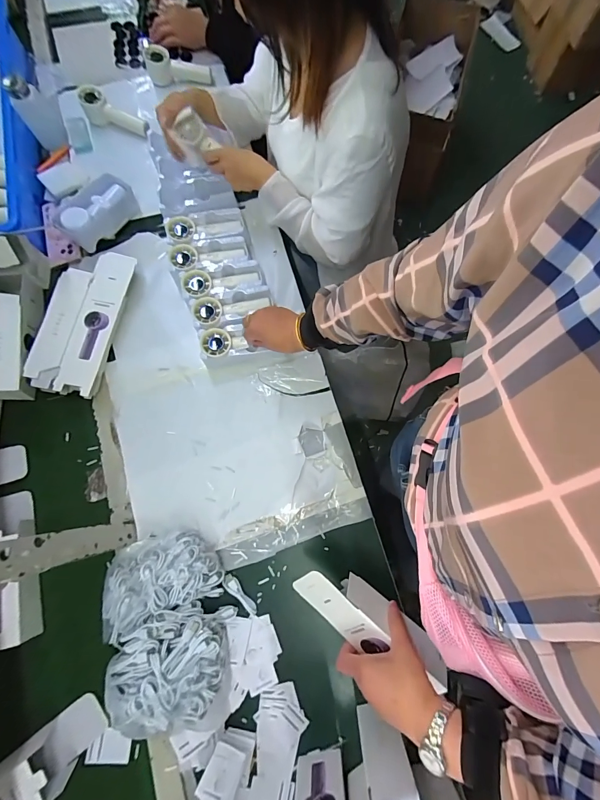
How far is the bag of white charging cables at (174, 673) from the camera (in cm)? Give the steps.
Edges: (166, 609), (166, 735)
Physical size ≈ 19.3 cm
Apparent size = 735 - 609 = 126 px
Focal length ≈ 350 px
Depth = focal length · physical size / apparent size = 350 · 19.3 / 126 = 53.6 cm
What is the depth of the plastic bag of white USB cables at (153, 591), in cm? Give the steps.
Edges: (101, 619), (219, 557)
Physical size ≈ 21.7 cm
Apparent size = √((219 - 101)² + (619 - 557)²) = 133 px
Depth = focal length · physical size / apparent size = 350 · 21.7 / 133 = 57.1 cm
